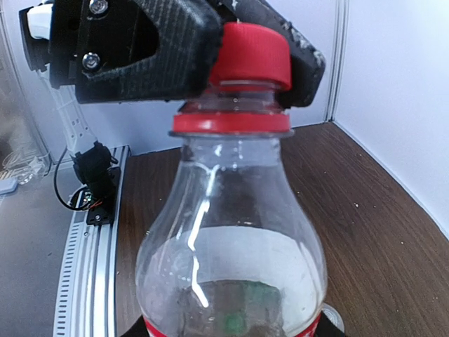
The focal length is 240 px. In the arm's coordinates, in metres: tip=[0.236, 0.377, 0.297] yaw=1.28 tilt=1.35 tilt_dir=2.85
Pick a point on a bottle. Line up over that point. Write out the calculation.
Bottle: at (231, 265)
Spot straight below the gripper: (231, 294)
Offset right in the image ~ 0.001 m
Offset up in the image ~ -0.011 m, ignoring height (the point only appears above the landing spot because of the viewpoint)
Image right, in the arm's axes = (cos(yaw), sin(yaw)) = (cos(1.28), sin(1.28)) = (0.287, 0.958)
Image up, in the arm's axes = (-sin(yaw), cos(yaw)) = (-0.958, 0.287)
Move = offset right * image right + offset up * image up = 0.001 * (0.287, 0.958) + (-0.011) * (-0.958, 0.287) = (0.011, -0.002) m
New position = tip + move = (0.236, 0.377) + (0.011, -0.002) = (0.247, 0.375) m
Distance to move = sqrt(0.011**2 + (-0.002)**2) = 0.011 m
Already lined up (within 0.02 m)? 0.011 < 0.02, so yes
